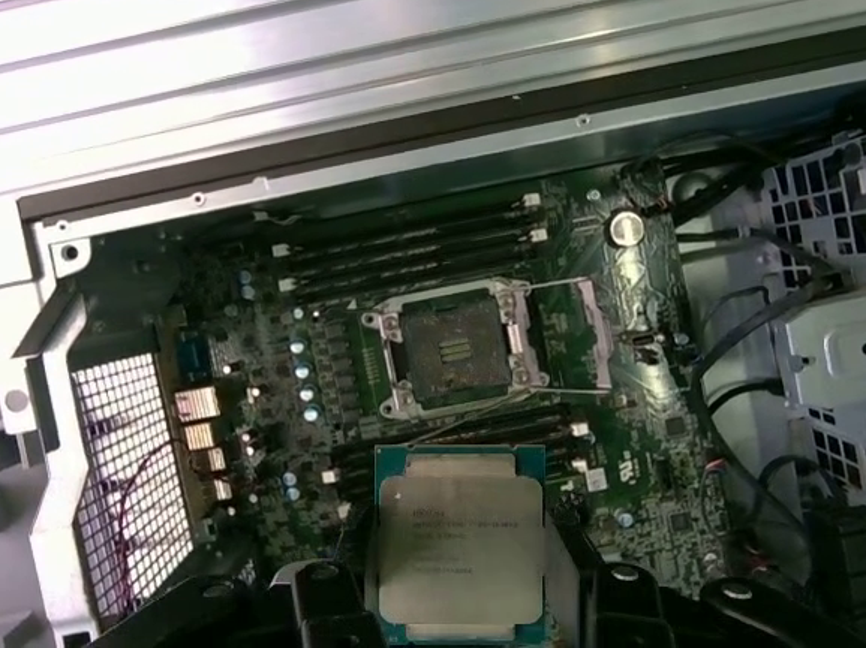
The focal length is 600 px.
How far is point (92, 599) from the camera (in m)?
0.215
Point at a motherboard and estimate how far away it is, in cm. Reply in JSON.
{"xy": [507, 315], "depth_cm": 35.2}
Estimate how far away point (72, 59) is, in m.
0.377
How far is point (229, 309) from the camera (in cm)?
35.8
